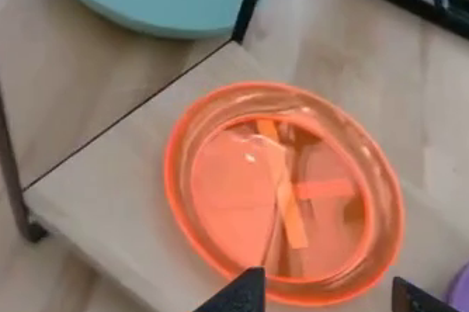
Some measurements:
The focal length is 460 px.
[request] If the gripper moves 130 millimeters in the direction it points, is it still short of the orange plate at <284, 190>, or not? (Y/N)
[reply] Y.
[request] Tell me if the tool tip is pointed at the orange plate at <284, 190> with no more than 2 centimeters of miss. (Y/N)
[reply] N.
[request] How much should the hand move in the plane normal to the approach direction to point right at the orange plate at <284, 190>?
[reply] 7 millimeters left; 38 millimeters down.
